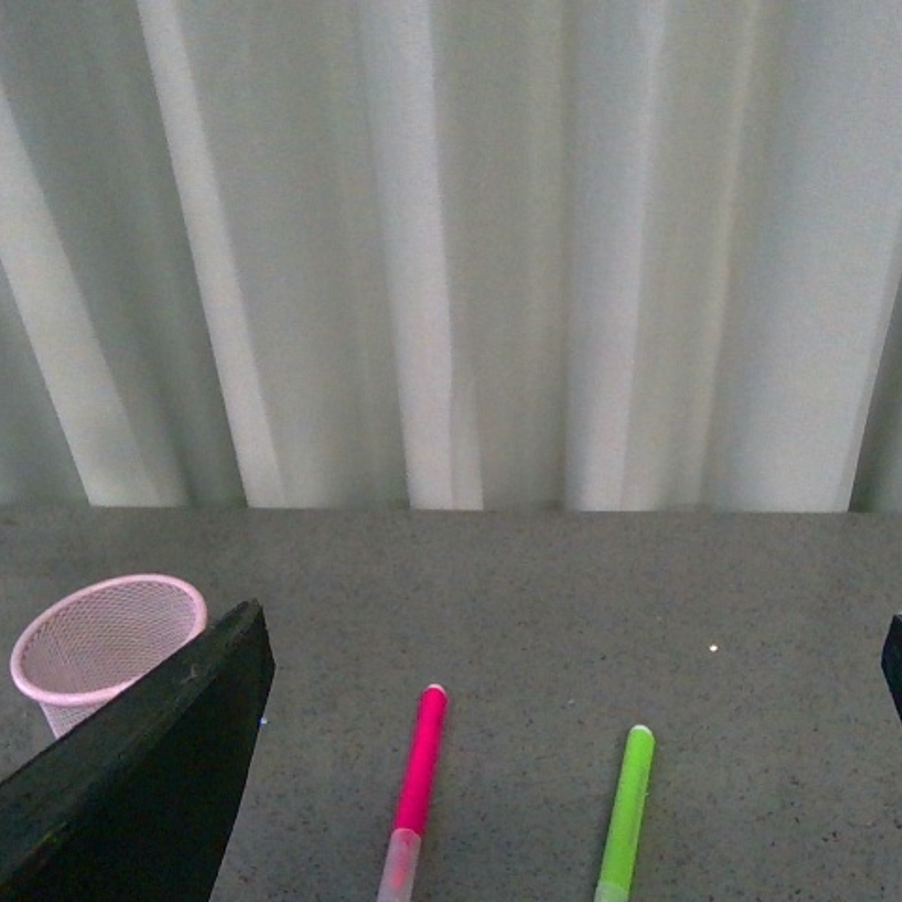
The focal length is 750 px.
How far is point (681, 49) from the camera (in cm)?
47.9
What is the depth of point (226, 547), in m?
0.61
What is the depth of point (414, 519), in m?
0.64
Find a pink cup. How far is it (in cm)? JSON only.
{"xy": [106, 641], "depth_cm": 41.6}
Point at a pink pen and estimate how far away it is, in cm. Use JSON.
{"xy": [414, 767], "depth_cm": 40.6}
